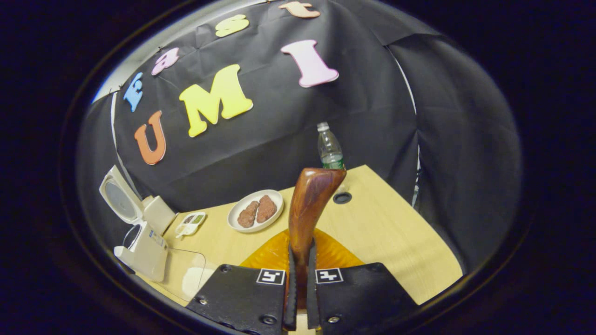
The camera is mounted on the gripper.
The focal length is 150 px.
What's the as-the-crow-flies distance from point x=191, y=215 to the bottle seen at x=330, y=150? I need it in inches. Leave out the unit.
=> 26.6
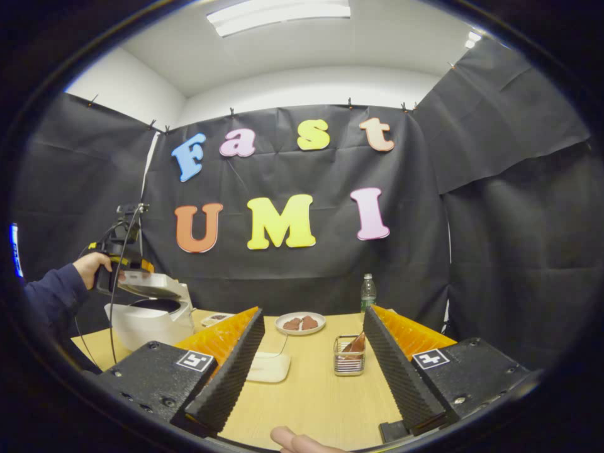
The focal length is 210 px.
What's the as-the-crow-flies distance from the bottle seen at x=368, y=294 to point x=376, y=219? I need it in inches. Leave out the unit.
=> 18.0
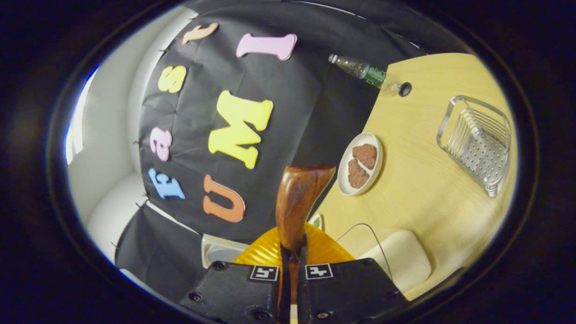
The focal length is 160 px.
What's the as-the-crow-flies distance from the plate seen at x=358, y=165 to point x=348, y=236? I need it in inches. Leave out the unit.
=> 9.9
